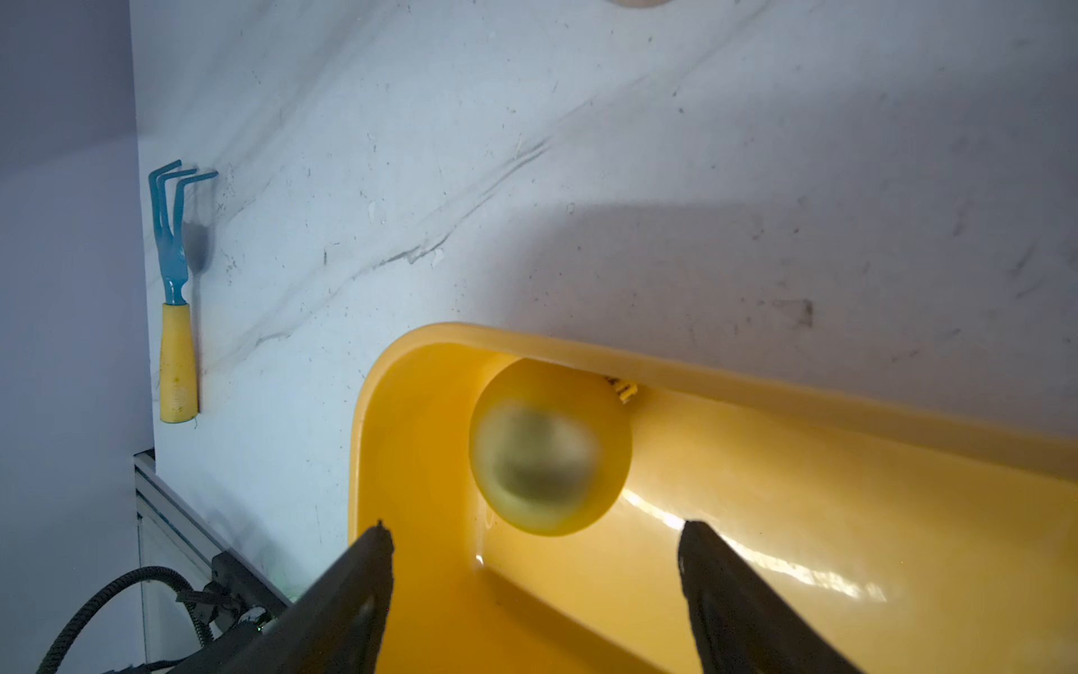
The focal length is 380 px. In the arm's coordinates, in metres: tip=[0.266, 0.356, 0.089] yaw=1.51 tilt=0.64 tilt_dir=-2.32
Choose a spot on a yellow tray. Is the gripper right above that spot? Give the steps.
Yellow tray: at (900, 518)
Where the gripper would land: (579, 496)
Error right in the image ~ 0.086 m
Error up in the image ~ -0.002 m
Image right, in the arm's axes = (cos(yaw), sin(yaw)) = (cos(1.51), sin(1.51)) = (0.061, 0.998)
Image up, in the arm's axes = (-sin(yaw), cos(yaw)) = (-0.998, 0.061)
Move = error right * image right + error up * image up = 0.086 * (0.061, 0.998) + (-0.002) * (-0.998, 0.061) = (0.007, 0.086) m
New position = tip + move = (0.266, 0.356) + (0.007, 0.086) = (0.273, 0.442) m
Length of the move = sqrt(0.007**2 + 0.086**2) = 0.086 m
Lined up (within 0.02 m)? 0.086 >= 0.02, so no
